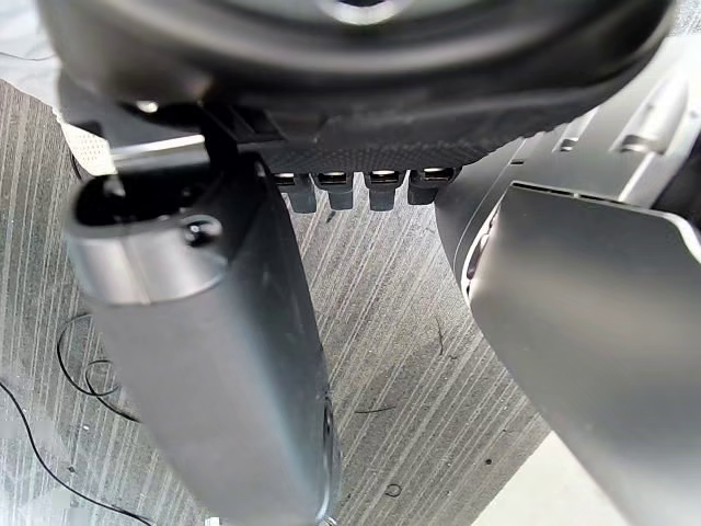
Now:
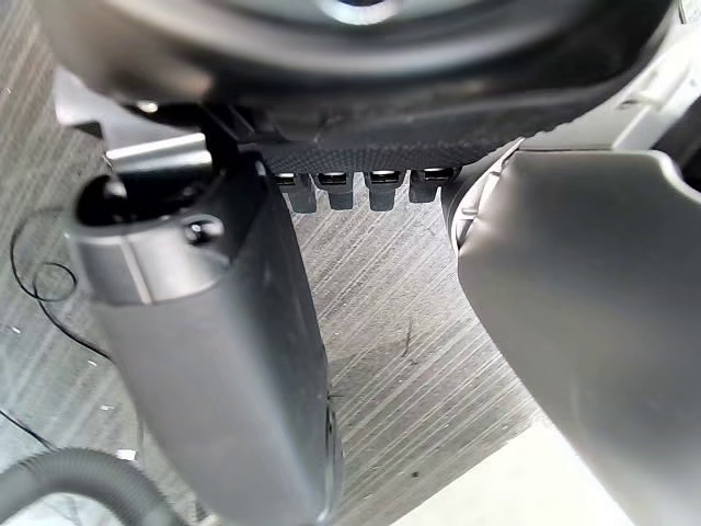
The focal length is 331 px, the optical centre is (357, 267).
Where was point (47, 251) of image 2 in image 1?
[90, 351]
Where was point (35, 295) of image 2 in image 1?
[92, 392]
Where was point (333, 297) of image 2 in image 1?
[356, 318]
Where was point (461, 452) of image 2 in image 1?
[527, 428]
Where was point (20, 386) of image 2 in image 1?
[104, 475]
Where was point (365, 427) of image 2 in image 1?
[425, 430]
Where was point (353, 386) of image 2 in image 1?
[401, 395]
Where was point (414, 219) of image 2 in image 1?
[411, 222]
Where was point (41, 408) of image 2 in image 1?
[127, 489]
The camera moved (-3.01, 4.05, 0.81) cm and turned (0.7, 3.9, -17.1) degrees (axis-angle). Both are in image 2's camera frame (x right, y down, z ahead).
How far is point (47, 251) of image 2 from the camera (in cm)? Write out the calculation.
Match in image 1: (90, 351)
Lens distortion: small
Without the rotation = (90, 351) rotated by (-0.7, -3.9, 17.1) degrees = (36, 270)
Shift in y = 270 − 251 = 19 px
Pixels from centre = 270 − 267 = 3 px
Depth = (focal length × move down − pixels from centre × move ahead) ÷ shift = (331 × 4.05 − 3 × 0.81) ÷ 19 = (1340.55 − 2.43) ÷ 19 = 1338.12 ÷ 19 = 70.4 cm
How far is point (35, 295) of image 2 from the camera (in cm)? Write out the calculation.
Match in image 1: (92, 392)
Lens distortion: small
Without the rotation = (92, 392) rotated by (-0.7, -3.9, 17.1) degrees = (24, 312)
Shift in y = 312 − 295 = 17 px
Pixels from centre = 312 − 267 = 45 px
Depth = (focal length × move down − pixels from centre × move ahead) ÷ shift = (331 × 4.05 − 45 × 0.81) ÷ 17 = (1340.55 − 36.45) ÷ 17 = 1304.1 ÷ 17 = 76.7 cm
